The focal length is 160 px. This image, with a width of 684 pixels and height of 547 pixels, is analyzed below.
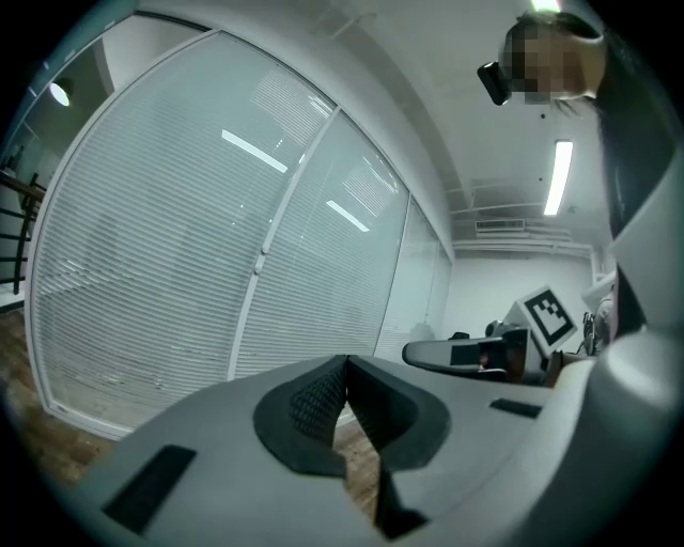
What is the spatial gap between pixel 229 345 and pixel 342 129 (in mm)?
1671

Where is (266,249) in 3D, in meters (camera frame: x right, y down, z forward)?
(-0.397, -0.124, 0.783)

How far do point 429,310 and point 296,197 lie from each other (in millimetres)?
2523

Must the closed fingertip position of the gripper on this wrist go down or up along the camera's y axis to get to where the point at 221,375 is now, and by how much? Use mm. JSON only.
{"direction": "down", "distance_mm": 480}

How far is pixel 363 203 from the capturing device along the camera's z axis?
4.106 ft

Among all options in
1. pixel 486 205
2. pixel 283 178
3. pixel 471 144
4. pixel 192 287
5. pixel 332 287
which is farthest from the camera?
pixel 486 205

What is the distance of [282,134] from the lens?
0.757 metres

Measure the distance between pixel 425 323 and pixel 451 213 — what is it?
256.6cm

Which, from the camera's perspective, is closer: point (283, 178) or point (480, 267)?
point (283, 178)

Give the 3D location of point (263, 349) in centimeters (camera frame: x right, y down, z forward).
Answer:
(-44.2, 42.4, 79.1)

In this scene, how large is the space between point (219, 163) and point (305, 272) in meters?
0.749

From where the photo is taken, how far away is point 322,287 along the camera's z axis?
3.409 feet

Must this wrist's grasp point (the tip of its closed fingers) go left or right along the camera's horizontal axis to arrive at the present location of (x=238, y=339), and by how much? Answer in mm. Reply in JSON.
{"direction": "left", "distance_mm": 535}

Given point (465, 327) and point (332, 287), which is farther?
point (465, 327)

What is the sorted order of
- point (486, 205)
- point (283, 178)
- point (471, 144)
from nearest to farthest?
point (283, 178) < point (471, 144) < point (486, 205)

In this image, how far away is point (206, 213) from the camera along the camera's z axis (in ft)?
1.917

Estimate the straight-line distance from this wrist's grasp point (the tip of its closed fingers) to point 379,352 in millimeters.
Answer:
1662

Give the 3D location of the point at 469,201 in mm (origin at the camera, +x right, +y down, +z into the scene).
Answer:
(2601, -1488, 2661)

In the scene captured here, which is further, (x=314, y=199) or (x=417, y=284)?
(x=417, y=284)

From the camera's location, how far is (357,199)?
1.200m

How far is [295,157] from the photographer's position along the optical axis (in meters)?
0.835

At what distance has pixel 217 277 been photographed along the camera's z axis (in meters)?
0.640

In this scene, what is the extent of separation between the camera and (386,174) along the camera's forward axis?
56.91 inches

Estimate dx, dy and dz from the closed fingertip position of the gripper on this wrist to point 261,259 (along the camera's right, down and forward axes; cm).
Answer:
(-42.8, -12.7, 66.2)

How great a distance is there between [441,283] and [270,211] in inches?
122.95

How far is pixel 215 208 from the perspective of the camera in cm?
60.7

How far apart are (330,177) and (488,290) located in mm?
3981
